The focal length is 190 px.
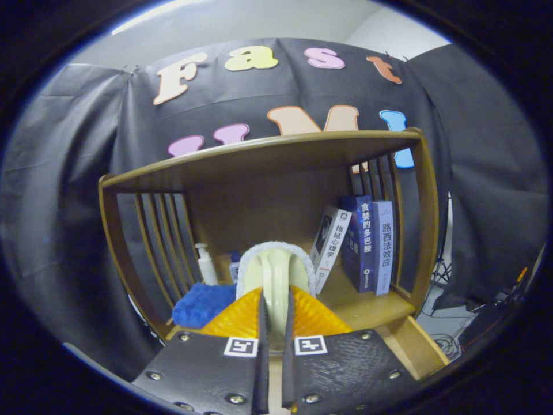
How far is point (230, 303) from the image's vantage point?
1.129ft

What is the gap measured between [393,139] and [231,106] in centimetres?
57.6

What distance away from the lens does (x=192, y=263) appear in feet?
1.68

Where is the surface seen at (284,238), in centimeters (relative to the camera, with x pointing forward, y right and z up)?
(58.8, 2.4, -11.3)

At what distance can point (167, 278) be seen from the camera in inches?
14.47

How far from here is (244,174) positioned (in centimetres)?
46.5

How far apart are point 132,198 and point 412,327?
3.084 ft

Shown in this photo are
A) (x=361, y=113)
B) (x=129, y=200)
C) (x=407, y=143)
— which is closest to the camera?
(x=407, y=143)

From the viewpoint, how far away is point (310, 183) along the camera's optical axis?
584mm

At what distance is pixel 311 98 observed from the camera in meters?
0.60

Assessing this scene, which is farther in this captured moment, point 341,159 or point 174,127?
point 174,127

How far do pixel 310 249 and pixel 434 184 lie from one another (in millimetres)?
444

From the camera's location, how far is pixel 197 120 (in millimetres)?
584

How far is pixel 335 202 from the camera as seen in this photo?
1.931ft

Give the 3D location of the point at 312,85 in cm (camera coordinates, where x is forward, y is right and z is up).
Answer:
(59.5, 14.1, 56.4)

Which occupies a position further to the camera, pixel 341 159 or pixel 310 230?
pixel 310 230

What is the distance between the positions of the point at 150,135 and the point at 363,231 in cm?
82.4

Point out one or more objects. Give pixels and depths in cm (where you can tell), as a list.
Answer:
- pale cream brush (276, 265)
- blue cloth (201, 304): 33.8 cm
- white pump bottle (206, 263): 49.5 cm
- top board (262, 153): 26.8 cm
